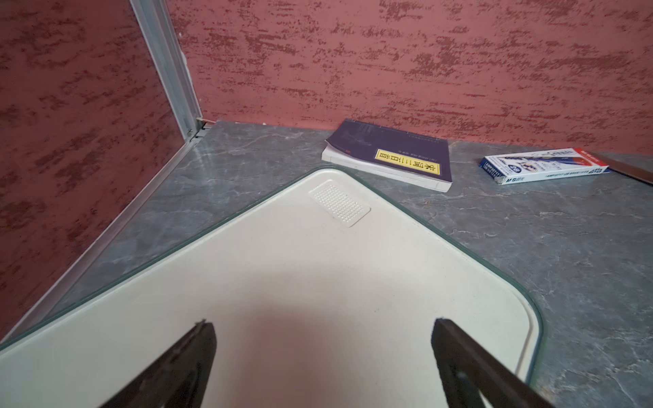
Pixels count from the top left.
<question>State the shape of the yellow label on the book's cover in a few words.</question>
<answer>A long, thin rectangle</answer>
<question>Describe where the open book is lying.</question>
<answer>The book is actually closed, and it lies on the grey surface near the red back wall.</answer>
<question>Judging from the image, how far is the board near (317, 247) from the surface at (408, 373)?</question>
<answer>4.9 in.</answer>
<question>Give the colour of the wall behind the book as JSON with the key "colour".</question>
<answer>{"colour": "red"}</answer>
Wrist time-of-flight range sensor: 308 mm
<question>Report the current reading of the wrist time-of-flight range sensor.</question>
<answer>The wrist time-of-flight range sensor reads 308 mm.</answer>
